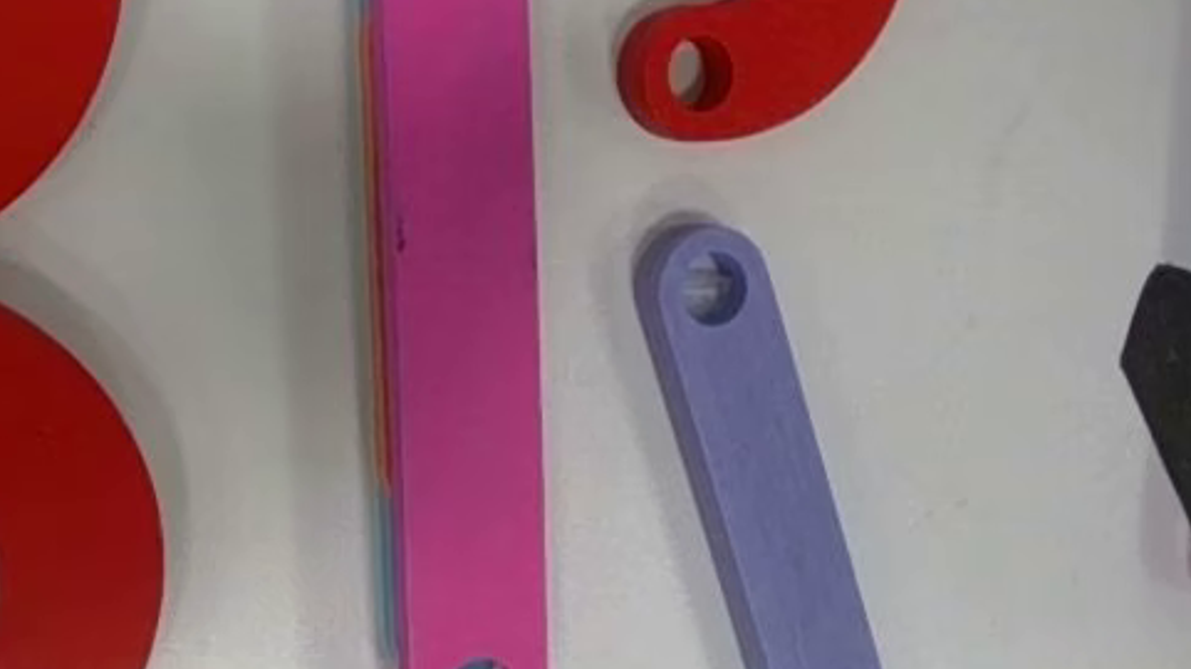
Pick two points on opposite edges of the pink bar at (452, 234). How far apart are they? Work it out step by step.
True size ≈ 2.1 cm
Opposite edges: (380, 238), (535, 231)
Size in pixels = √((535 - 380)² + (238 - 231)²) = 155 px
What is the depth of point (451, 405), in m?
0.20
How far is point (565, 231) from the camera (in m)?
0.22
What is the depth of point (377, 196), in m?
0.20
